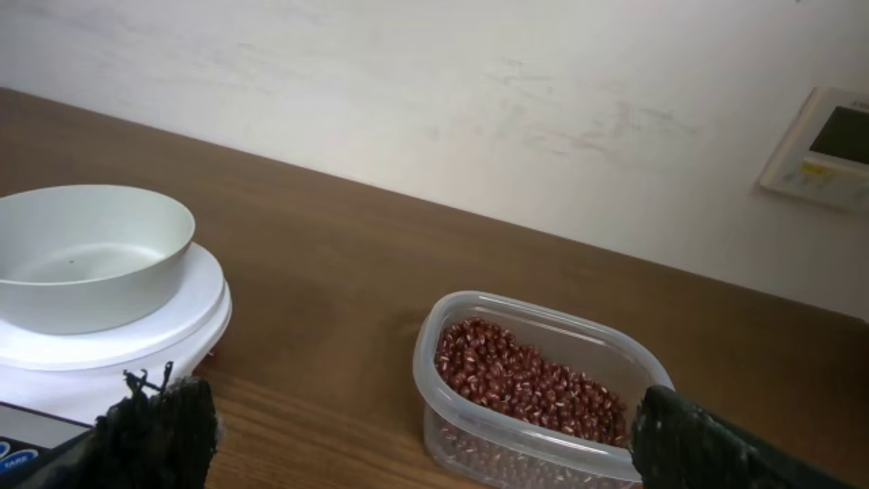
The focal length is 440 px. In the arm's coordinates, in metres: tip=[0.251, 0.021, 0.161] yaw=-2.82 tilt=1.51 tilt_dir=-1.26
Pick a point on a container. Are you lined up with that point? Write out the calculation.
Container: pixel (505, 453)
Going straight down, the gripper lands: below the picture
Offset right in the picture ~ 0.068 m
Offset up in the picture ~ 0.092 m
Picture right, in the arm's axes = (cos(yaw), sin(yaw)) = (cos(-2.82), sin(-2.82)) = (-0.949, -0.316)
Picture up, in the arm's axes = (-sin(yaw), cos(yaw)) = (0.316, -0.949)
Move = offset right * picture right + offset up * picture up = 0.068 * (-0.949, -0.316) + 0.092 * (0.316, -0.949) = (-0.035, -0.109) m
Target = tip + move = (0.251, 0.021) + (-0.035, -0.109) = (0.216, -0.088) m
Distance to move = sqrt((-0.035)**2 + (-0.109)**2) = 0.114 m
Lined up (within 0.02 m)? 0.114 >= 0.02, so no
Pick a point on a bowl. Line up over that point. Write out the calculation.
Bowl: pixel (95, 238)
Going straight down, the gripper lands: below the picture
Offset right in the picture ~ -0.226 m
Offset up in the picture ~ 0.211 m
Picture right, in the arm's axes = (cos(yaw), sin(yaw)) = (cos(-2.82), sin(-2.82)) = (-0.949, -0.316)
Picture up, in the arm's axes = (-sin(yaw), cos(yaw)) = (0.316, -0.949)
Move = offset right * picture right + offset up * picture up = -0.226 * (-0.949, -0.316) + 0.211 * (0.316, -0.949) = (0.281, -0.129) m
Target = tip + move = (0.251, 0.021) + (0.281, -0.129) = (0.532, -0.108) m
Distance to move = sqrt(0.281**2 + (-0.129)**2) = 0.309 m
Lined up already (within 0.02 m)? 0.309 >= 0.02, so no
